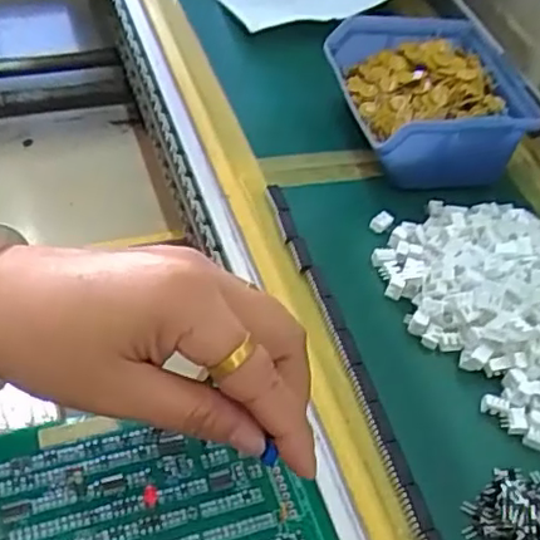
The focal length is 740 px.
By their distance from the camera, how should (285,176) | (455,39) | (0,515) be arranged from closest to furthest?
(0,515) → (285,176) → (455,39)

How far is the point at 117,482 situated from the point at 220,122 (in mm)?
219

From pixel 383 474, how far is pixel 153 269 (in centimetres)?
13.1

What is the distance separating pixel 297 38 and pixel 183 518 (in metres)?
0.300

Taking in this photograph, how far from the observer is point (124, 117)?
0.596 meters

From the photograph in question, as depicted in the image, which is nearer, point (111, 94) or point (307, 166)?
point (307, 166)

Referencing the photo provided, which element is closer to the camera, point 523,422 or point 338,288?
point 523,422

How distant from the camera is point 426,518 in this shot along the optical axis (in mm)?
278

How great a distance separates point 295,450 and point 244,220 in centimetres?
16.1

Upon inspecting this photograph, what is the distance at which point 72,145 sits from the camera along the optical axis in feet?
1.909

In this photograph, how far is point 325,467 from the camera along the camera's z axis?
0.991 ft

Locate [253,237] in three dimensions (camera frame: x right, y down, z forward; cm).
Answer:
(-0.8, -1.6, 37.1)

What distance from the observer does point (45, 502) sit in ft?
0.945

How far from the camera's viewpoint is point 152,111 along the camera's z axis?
46.6 cm

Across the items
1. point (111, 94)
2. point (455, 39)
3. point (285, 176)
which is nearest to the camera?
point (285, 176)

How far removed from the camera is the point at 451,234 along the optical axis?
361mm

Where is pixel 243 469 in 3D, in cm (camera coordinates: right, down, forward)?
(-1.1, 8.3, 30.5)

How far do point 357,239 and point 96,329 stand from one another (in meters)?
0.181

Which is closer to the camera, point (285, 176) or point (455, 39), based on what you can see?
point (285, 176)

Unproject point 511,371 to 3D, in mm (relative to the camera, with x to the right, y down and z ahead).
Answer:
(109, 45, 330)

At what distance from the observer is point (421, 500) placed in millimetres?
283

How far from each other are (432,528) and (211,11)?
0.383 metres

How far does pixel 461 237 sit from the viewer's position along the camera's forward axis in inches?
14.17
